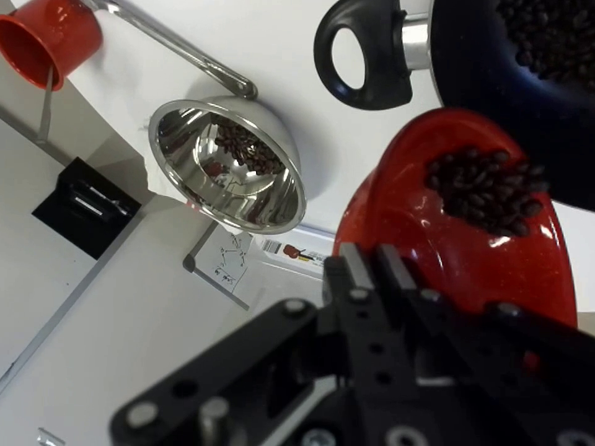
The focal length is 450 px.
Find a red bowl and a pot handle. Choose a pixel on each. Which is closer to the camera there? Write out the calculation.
Red bowl: pixel (481, 267), depth ≈ 21.7 cm
Pot handle: pixel (371, 17), depth ≈ 26.9 cm
Comparison: 21.7 < 26.9
Closer to the camera: red bowl
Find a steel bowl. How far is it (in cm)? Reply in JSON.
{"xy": [255, 202], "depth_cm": 56.1}
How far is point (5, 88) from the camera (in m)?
1.238
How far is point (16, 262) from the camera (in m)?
1.133
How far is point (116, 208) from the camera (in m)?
1.241
